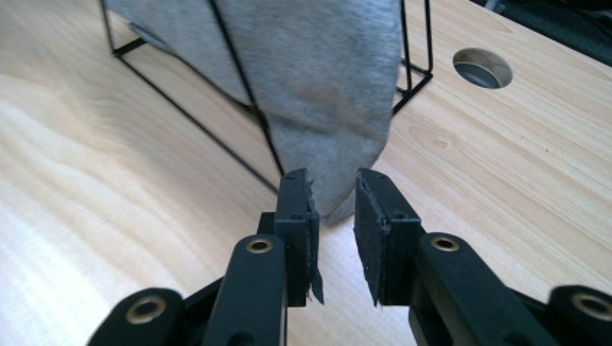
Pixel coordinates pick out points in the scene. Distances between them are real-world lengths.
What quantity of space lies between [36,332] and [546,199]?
288mm

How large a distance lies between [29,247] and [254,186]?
121 millimetres

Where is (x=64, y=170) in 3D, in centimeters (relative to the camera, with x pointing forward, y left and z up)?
(18.7, 14.5, 0.1)

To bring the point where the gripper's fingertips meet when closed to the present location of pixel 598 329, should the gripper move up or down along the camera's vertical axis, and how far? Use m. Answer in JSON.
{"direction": "down", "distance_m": 0.019}

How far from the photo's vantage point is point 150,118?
21.1 cm

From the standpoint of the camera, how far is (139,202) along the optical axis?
0.180 meters

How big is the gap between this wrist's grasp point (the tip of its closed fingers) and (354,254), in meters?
0.072

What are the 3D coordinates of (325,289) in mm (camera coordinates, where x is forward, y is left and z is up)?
(161, -10, -60)

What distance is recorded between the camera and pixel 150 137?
20.4 cm

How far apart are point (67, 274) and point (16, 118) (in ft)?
0.397

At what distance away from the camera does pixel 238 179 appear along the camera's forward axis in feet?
0.628

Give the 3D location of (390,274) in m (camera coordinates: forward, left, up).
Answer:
(0.074, -0.020, -0.024)

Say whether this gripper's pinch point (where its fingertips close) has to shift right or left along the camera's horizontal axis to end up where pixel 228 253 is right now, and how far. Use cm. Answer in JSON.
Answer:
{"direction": "left", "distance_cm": 5.0}

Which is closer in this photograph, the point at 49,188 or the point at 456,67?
the point at 49,188

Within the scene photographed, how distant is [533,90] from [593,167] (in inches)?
2.95

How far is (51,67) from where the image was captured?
0.231 metres

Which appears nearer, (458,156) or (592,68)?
(458,156)

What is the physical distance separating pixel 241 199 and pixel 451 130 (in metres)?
0.153

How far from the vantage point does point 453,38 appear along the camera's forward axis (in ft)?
0.918

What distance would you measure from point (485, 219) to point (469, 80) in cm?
13.5

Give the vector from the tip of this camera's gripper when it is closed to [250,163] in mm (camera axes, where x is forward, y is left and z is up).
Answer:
(85, 43, 12)

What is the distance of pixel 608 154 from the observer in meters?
0.222

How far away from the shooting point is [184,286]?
0.158m

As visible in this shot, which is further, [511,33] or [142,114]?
[511,33]

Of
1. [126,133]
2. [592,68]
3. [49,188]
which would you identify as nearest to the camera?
[49,188]

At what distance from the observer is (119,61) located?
0.780 feet

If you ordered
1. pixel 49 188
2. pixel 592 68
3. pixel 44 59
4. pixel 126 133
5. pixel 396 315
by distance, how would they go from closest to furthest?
pixel 396 315, pixel 49 188, pixel 126 133, pixel 44 59, pixel 592 68
